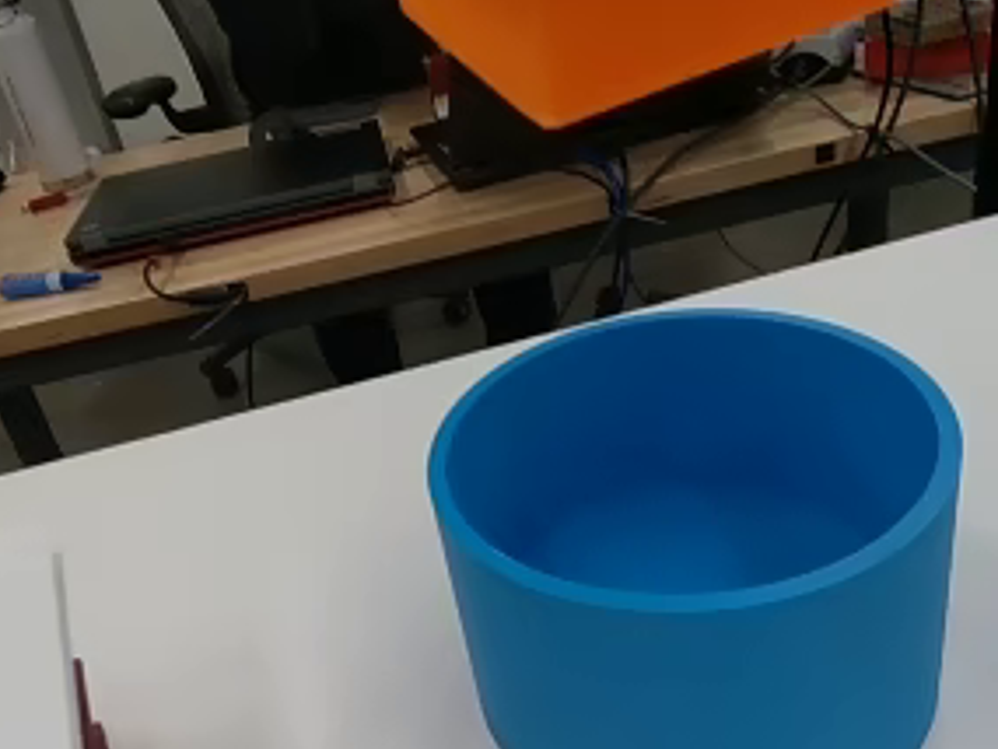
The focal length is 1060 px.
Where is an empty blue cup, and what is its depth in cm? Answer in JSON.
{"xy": [698, 554], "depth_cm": 43.2}
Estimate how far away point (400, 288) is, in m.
1.085
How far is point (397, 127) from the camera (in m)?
1.368
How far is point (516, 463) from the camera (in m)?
0.403
